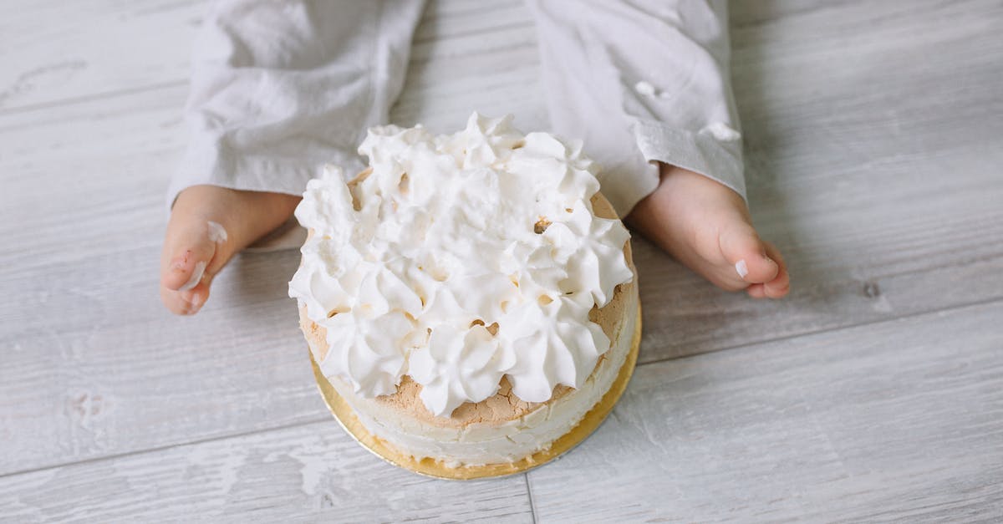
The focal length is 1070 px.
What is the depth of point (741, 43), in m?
0.766
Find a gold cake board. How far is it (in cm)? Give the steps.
Location: (481, 470)
Edge pixels: (355, 440), (611, 409)
Apparent size = √((611 − 355)² + (440 − 409)²) = 258 px
Actual size ≈ 14.3 cm
Distance from the camera = focal length × actual size ÷ apparent size = 1070 × 14.3 ÷ 258 = 59.3 cm
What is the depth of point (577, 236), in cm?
54.5
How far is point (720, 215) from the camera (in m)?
0.613
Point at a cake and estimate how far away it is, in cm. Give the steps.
Location: (466, 291)
Edge pixels: (370, 131), (557, 439)
Apparent size = √((557 − 370)² + (439 − 131)²) = 360 px
Actual size ≈ 18.2 cm
Distance from the camera = focal length × actual size ÷ apparent size = 1070 × 18.2 ÷ 360 = 54.1 cm
